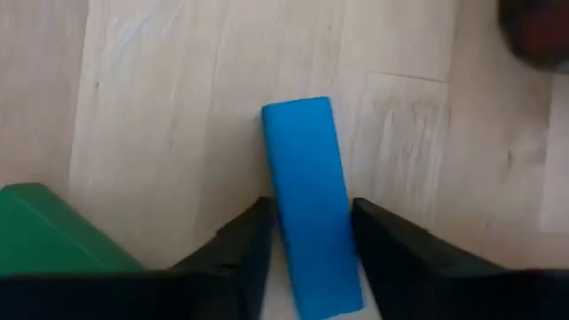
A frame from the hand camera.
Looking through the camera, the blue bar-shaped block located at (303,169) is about 9.3 centimetres away.
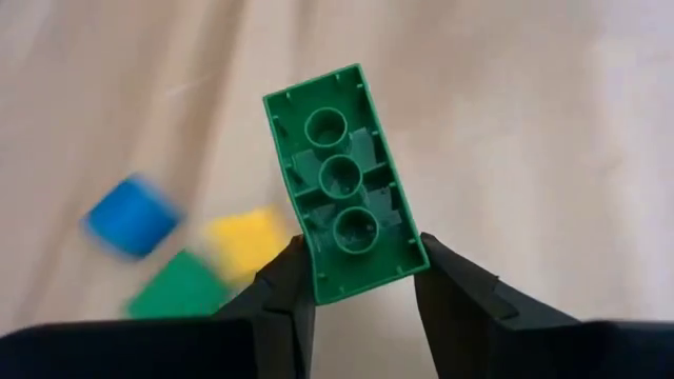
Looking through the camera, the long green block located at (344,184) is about 9.8 centimetres away.
